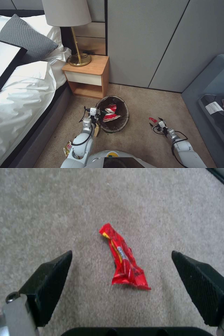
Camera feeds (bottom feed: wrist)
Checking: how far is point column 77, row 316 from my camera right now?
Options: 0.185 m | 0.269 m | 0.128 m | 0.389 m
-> 0.128 m
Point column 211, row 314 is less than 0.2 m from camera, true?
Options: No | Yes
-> Yes
